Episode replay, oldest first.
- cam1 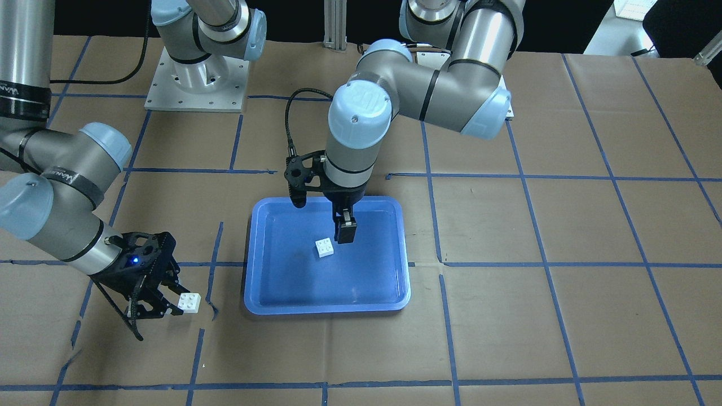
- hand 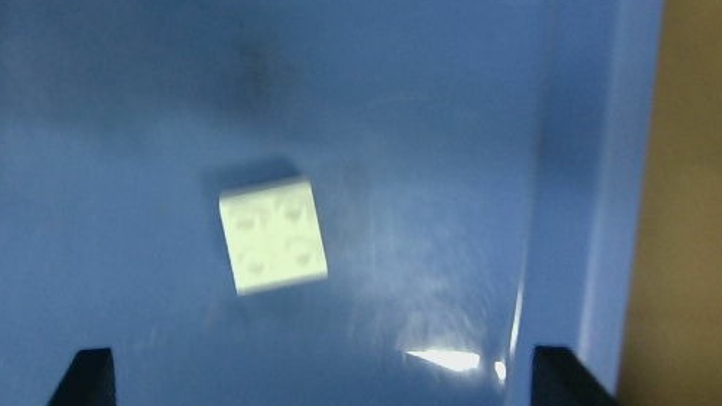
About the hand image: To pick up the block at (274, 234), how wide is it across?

It's about 1.2 inches across.

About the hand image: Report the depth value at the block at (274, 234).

9.0 inches, roughly.

